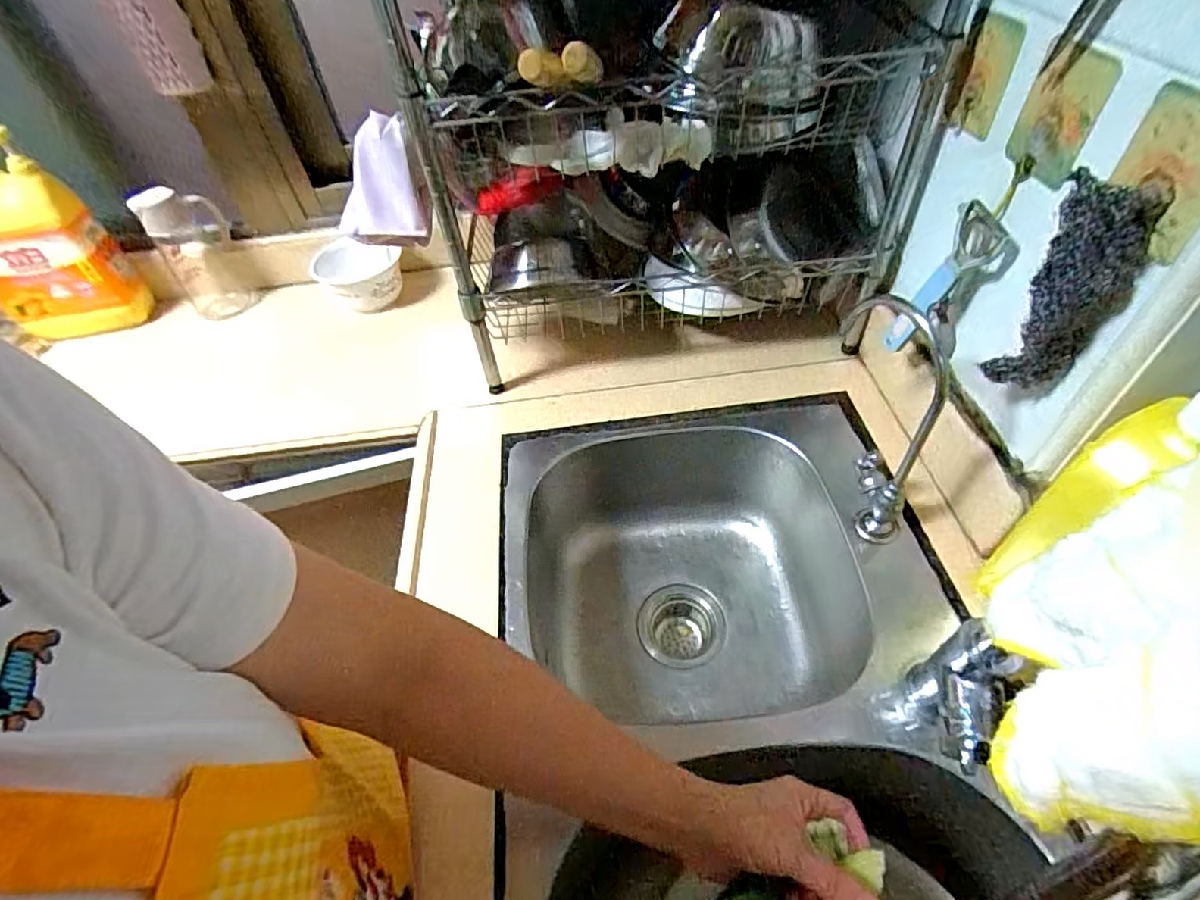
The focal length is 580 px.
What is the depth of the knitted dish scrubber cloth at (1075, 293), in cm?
41.3
